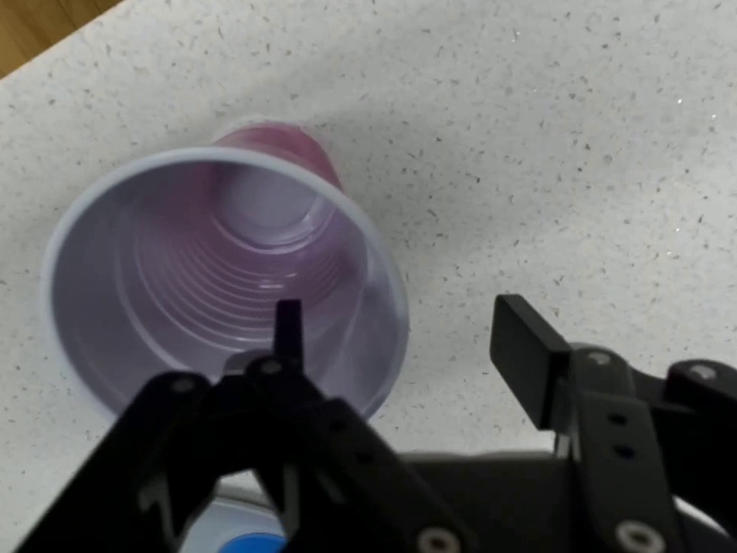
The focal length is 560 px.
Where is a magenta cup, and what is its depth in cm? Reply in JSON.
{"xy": [218, 229], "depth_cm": 25.0}
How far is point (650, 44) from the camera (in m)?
0.215
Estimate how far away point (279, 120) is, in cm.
23.6
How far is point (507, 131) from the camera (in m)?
0.232
